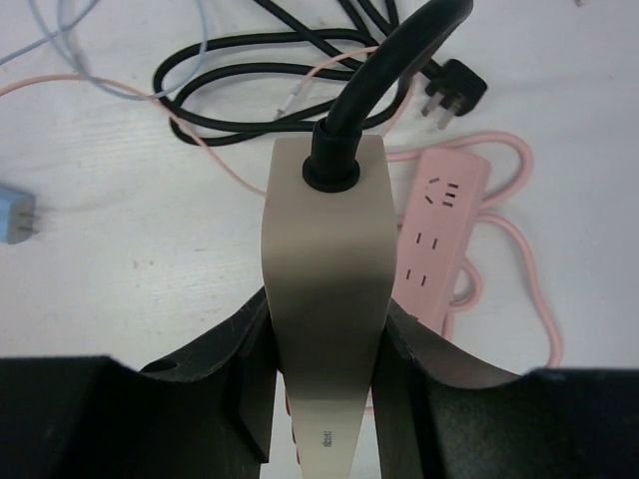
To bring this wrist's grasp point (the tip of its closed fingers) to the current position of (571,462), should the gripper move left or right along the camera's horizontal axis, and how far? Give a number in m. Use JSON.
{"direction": "right", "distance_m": 0.024}

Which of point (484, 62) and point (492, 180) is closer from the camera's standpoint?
point (484, 62)

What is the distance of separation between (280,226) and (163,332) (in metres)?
0.333

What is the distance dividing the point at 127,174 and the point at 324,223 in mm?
305

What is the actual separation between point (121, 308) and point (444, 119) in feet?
1.075

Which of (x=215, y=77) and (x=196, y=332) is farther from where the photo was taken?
(x=196, y=332)

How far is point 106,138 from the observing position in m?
0.322

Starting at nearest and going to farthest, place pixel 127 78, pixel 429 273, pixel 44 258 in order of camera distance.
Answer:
1. pixel 429 273
2. pixel 127 78
3. pixel 44 258

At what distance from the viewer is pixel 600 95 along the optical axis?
0.945 ft

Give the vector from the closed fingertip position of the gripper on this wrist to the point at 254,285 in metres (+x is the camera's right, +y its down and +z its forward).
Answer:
(-0.064, 0.018, 0.199)

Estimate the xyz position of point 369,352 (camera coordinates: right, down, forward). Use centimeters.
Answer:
(1.2, 3.0, 10.9)

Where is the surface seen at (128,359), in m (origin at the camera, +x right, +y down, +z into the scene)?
(-0.194, 0.111, 0.378)

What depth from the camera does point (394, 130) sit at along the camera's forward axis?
0.304m

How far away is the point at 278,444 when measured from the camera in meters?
0.393

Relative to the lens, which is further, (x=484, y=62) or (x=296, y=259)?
(x=484, y=62)

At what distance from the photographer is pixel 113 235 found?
344mm

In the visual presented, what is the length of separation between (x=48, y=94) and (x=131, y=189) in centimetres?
9.8

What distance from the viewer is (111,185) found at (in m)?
0.332

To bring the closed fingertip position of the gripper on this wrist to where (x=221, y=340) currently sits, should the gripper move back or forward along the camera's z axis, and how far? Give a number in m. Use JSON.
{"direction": "back", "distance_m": 0.059}

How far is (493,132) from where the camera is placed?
29.8 centimetres

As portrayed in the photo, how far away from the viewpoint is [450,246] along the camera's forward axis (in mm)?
274

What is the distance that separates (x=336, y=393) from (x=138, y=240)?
0.919 feet

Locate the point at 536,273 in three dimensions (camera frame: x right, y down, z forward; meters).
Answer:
(0.171, 0.023, 0.319)

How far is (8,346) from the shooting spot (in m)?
0.384

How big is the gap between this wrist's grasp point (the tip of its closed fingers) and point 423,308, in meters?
0.157

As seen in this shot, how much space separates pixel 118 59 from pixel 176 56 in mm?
51

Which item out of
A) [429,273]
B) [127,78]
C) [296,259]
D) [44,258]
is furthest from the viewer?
[44,258]
